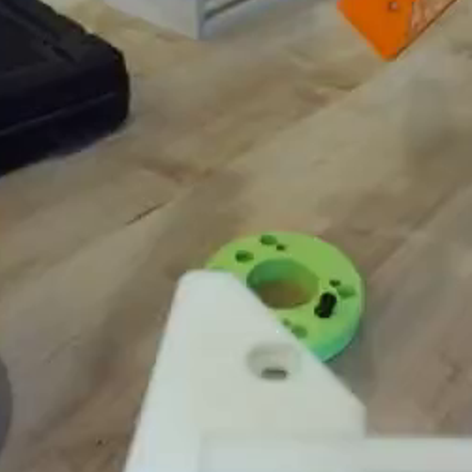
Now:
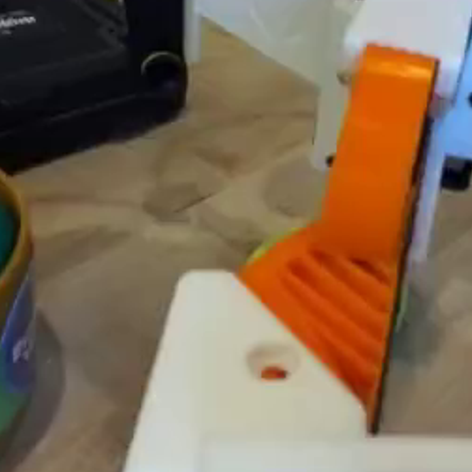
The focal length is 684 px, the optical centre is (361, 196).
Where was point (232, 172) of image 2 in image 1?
[183, 180]
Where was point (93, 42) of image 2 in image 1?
[27, 54]
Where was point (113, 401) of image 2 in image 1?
[65, 426]
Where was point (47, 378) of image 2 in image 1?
out of view
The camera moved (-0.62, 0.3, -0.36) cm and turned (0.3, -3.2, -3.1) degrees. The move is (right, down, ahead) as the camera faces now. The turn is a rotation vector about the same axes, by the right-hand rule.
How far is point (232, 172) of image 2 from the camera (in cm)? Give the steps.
Match in image 1: (183, 180)
Lens distortion: small
With the camera's turn undone = (183, 180) rotated by (-0.3, 3.2, 3.1) degrees = (224, 175)
Parallax in x = 224 - 232 = -8 px, too small to triangulate
Estimated depth: about 46.3 cm
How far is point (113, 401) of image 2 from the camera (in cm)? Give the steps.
Match in image 1: (65, 426)
Lens distortion: small
With the camera's turn undone = (65, 426) rotated by (-0.3, 3.2, 3.1) degrees = (97, 410)
Parallax in x = 97 - 113 = -16 px
Pixels from centre = 97 - 361 = -264 px
Depth = (focal length * move right - pixels from centre * move ahead) / parallax = (684 * (-0.62) - (-264) * (-0.36)) / (-16) = (-424.08 - 95.04) / (-16) = -519.12 / (-16) = 32.4 cm
